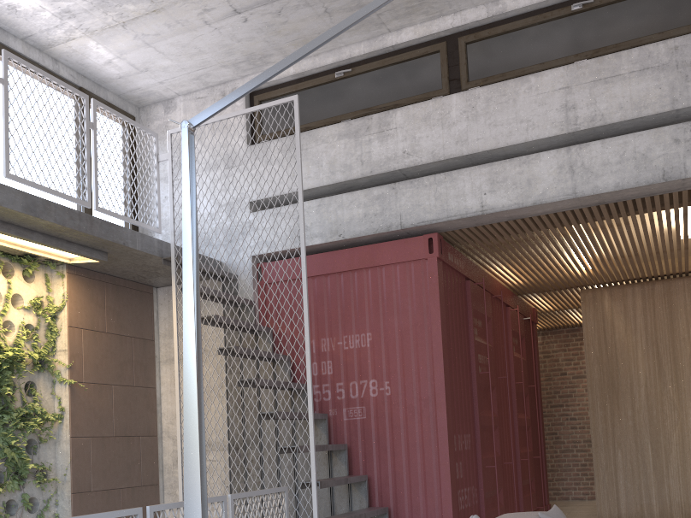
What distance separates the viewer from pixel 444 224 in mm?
6929

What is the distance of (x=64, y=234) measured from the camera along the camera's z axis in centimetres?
603

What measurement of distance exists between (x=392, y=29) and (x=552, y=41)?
146 cm

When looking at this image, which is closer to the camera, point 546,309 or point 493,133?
point 493,133

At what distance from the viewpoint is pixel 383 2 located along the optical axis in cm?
319

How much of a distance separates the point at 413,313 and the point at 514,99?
6.63 feet

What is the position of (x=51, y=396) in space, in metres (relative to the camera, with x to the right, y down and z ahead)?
(-2.66, 1.23, 6.63)

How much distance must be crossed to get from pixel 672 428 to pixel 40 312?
24.4 ft

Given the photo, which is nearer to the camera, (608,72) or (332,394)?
(608,72)

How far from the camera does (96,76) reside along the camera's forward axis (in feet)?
25.9

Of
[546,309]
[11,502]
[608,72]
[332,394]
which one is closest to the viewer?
[11,502]

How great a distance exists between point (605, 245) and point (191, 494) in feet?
20.6

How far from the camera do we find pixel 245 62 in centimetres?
782

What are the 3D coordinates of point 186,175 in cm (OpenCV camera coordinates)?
(-67, -34, 326)

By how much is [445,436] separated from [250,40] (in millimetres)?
4099

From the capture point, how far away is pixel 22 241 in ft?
20.1

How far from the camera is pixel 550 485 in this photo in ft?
43.8

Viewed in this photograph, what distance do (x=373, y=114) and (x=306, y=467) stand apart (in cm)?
338

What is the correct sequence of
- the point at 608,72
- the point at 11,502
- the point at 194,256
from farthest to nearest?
the point at 608,72, the point at 11,502, the point at 194,256

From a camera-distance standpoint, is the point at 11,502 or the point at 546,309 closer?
the point at 11,502

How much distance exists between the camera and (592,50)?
6679mm

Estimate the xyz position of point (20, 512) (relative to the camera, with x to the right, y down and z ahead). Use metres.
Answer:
(-2.76, 2.13, 6.05)

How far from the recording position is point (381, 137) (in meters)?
7.28
